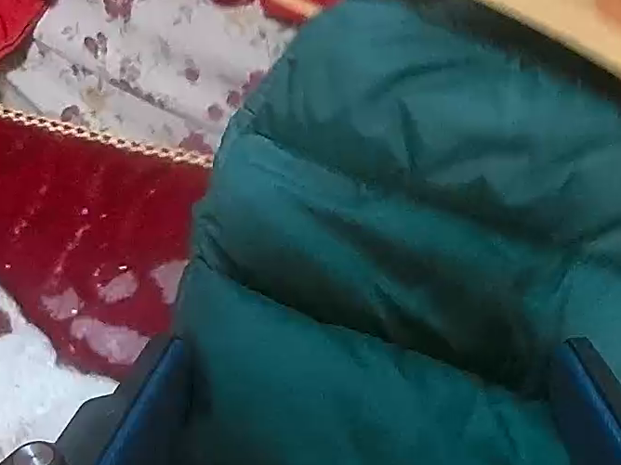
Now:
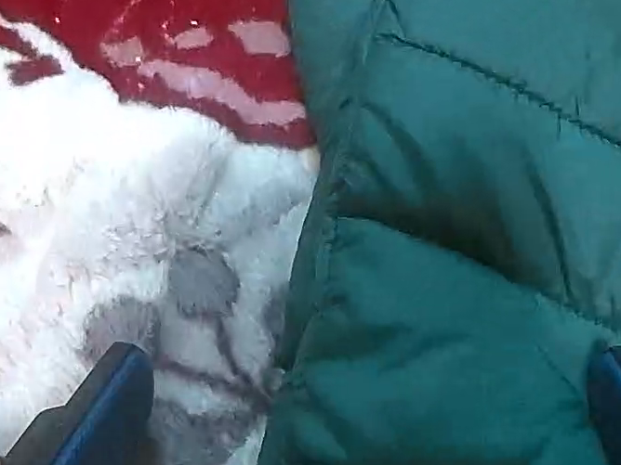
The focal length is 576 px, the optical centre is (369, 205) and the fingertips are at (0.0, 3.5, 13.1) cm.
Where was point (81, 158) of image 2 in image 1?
[26, 420]
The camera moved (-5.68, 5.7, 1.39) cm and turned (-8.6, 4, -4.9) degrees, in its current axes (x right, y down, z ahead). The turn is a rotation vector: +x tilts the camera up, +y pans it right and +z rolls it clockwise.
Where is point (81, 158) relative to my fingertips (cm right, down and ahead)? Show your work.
Same point in image 1: (26, 420)
Lens distortion: too large to triangulate
Depth by eye: about 16.0 cm
Right of the camera: about -8.8 cm
Down from the camera: about -1.5 cm
Offset = (right, down, depth) - fingertips = (-8.8, -1.5, 16.0) - (0.0, 3.5, 13.1) = (-8.8, -5.0, 2.9) cm
Is that point where the fingertips would close? no
